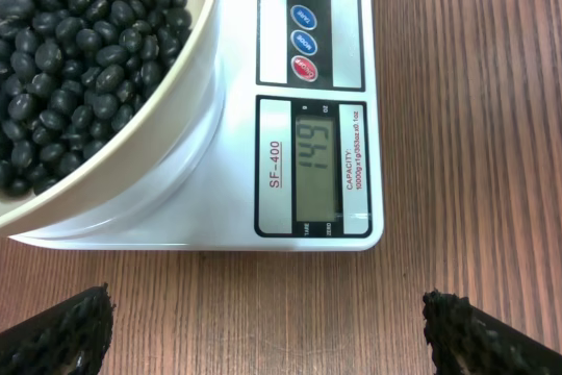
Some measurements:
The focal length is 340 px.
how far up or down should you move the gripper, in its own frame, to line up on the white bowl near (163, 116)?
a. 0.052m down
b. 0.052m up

b

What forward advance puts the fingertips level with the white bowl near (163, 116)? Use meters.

0.011m.

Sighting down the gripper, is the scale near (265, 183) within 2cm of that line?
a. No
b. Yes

b

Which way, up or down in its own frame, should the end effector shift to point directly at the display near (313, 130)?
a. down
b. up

b

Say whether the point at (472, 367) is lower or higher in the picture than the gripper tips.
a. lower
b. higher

a

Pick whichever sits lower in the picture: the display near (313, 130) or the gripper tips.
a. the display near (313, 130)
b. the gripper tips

b

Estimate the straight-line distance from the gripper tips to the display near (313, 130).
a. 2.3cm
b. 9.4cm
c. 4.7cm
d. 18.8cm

b

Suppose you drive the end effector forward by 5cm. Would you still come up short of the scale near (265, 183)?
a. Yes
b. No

a

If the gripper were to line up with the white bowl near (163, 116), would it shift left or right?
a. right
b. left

b

